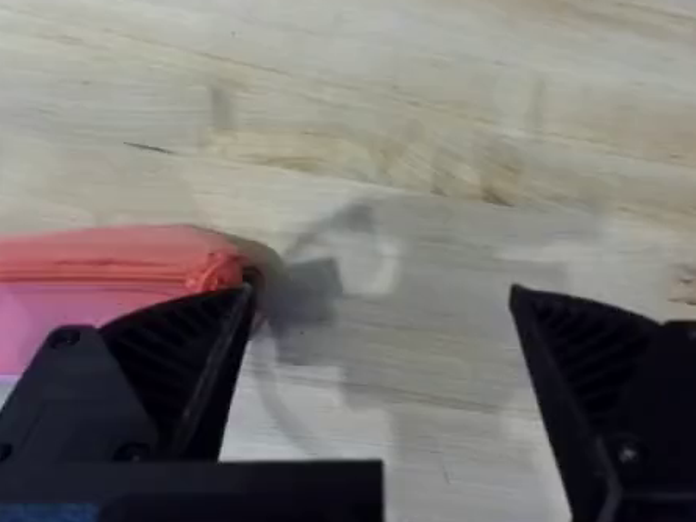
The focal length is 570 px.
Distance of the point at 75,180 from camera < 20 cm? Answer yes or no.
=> No.
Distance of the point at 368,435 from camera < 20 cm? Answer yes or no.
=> No.
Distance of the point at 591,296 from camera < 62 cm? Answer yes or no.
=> Yes.
